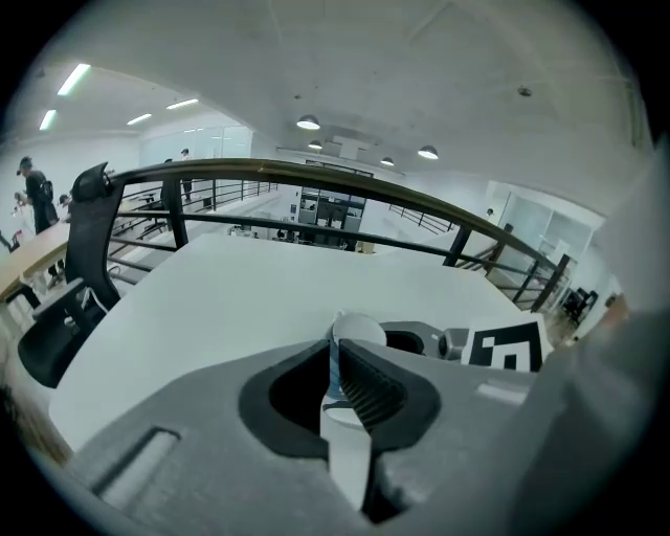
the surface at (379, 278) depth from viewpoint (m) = 0.43
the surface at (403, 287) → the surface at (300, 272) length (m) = 0.28
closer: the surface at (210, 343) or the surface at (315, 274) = surface at (210, 343)
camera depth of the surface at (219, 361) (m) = 0.16
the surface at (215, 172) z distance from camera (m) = 0.44
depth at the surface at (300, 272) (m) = 0.38
